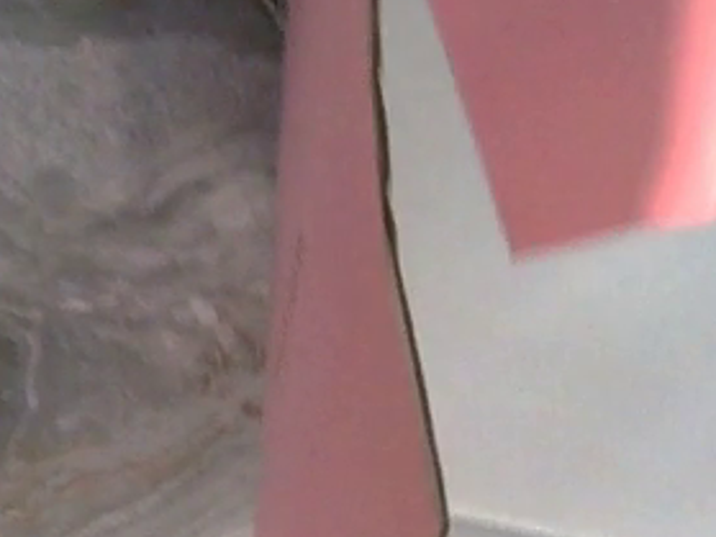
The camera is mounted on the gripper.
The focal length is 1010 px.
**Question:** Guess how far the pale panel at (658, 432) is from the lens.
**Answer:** Looks like 10.7in.

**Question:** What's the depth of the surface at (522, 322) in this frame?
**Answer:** I'd estimate 11.0in.

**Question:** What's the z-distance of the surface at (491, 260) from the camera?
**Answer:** It's 11.3in away.

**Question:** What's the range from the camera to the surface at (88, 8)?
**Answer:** The depth is 11.5in.

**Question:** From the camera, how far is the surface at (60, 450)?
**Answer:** I'd say 8.6in.

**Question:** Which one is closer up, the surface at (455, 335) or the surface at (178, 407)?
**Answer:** Should be the surface at (178, 407).

